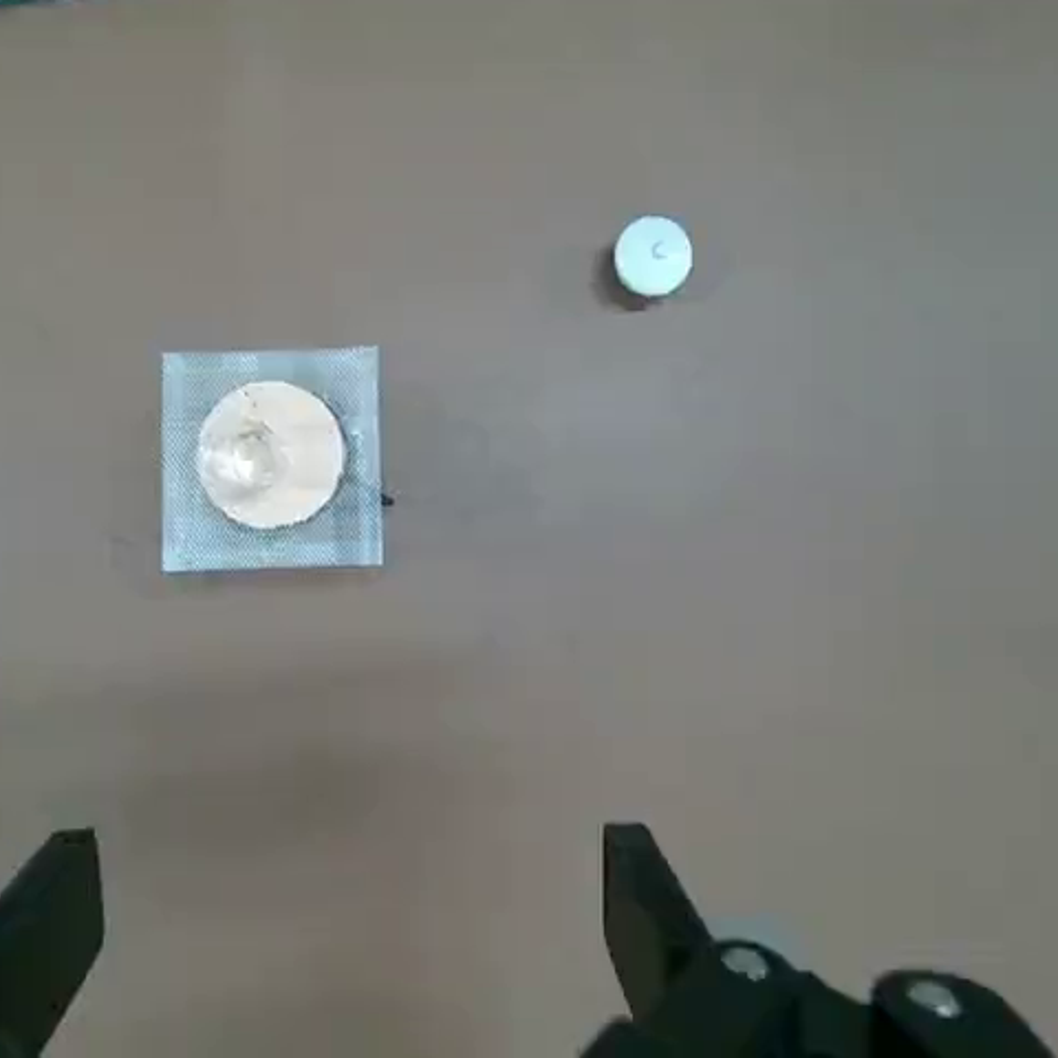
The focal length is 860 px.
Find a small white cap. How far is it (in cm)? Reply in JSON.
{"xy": [655, 247], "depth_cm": 57.8}
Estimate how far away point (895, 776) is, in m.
0.606
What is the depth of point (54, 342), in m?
0.622
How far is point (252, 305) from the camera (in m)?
0.619
